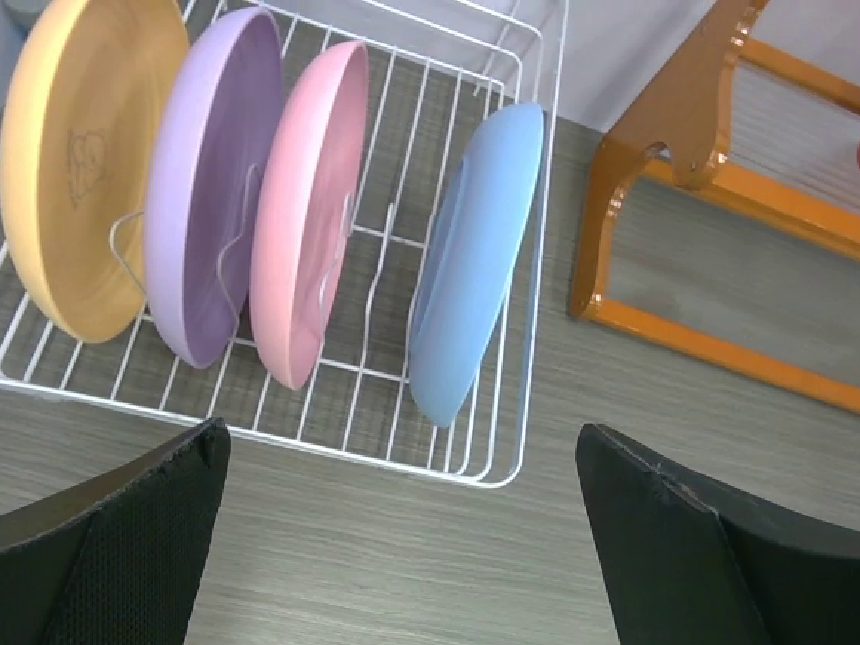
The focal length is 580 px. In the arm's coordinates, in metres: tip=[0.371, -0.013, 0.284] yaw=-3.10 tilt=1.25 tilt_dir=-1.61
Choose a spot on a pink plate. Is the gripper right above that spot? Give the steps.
Pink plate: pixel (312, 174)
Where the gripper would land: (314, 523)
Error right in the image ≈ -0.026 m
Error up in the image ≈ 0.126 m
Image right, in the arm's axes = (cos(yaw), sin(yaw)) = (cos(-3.10), sin(-3.10)) = (-0.999, -0.042)
Image up, in the arm's axes = (-sin(yaw), cos(yaw)) = (0.042, -0.999)
Move = error right × image right + error up × image up = -0.026 × (-0.999, -0.042) + 0.126 × (0.042, -0.999) = (0.031, -0.125) m
New position = tip + move = (0.371, -0.013) + (0.031, -0.125) = (0.402, -0.138) m
Length of the move = √(0.031² + (-0.125)²) = 0.129 m
Lined up (within 0.02 m)? 0.129 ≥ 0.02, so no
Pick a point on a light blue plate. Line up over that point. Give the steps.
Light blue plate: pixel (484, 215)
Where the gripper would land: (314, 523)
Error right in the image ≈ 0.053 m
Error up in the image ≈ 0.121 m
Image right, in the arm's axes = (cos(yaw), sin(yaw)) = (cos(-3.10), sin(-3.10)) = (-0.999, -0.042)
Image up, in the arm's axes = (-sin(yaw), cos(yaw)) = (0.042, -0.999)
Move = error right × image right + error up × image up = 0.053 × (-0.999, -0.042) + 0.121 × (0.042, -0.999) = (-0.048, -0.123) m
New position = tip + move = (0.371, -0.013) + (-0.048, -0.123) = (0.323, -0.136) m
Length of the move = √((-0.048)² + (-0.123)²) = 0.132 m
Lined up before moving (within 0.02 m)? 0.132 ≥ 0.02, so no
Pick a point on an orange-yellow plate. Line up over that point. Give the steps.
Orange-yellow plate: pixel (101, 60)
Where the gripper would land: (314, 523)
Error right in the image ≈ -0.135 m
Error up in the image ≈ 0.215 m
Image right, in the arm's axes = (cos(yaw), sin(yaw)) = (cos(-3.10), sin(-3.10)) = (-0.999, -0.042)
Image up, in the arm's axes = (-sin(yaw), cos(yaw)) = (0.042, -0.999)
Move = error right × image right + error up × image up = -0.135 × (-0.999, -0.042) + 0.215 × (0.042, -0.999) = (0.144, -0.209) m
New position = tip + move = (0.371, -0.013) + (0.144, -0.209) = (0.515, -0.222) m
Length of the move = √(0.144² + (-0.209)²) = 0.254 m
Lined up before moving (within 0.02 m)? 0.254 ≥ 0.02, so no
